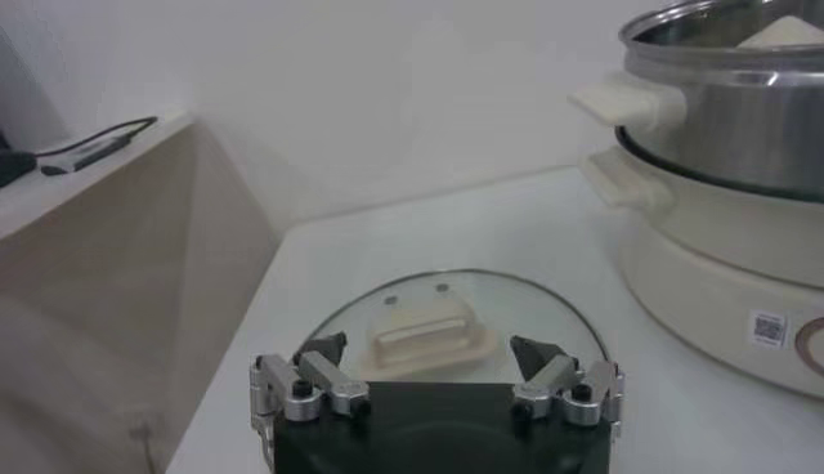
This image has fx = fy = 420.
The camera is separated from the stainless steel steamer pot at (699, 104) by 23.3cm.
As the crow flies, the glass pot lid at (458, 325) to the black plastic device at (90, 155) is 38.8cm.
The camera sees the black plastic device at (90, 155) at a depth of 40.8cm.
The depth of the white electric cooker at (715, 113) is 22.7cm.
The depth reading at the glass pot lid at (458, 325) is 33.3cm.
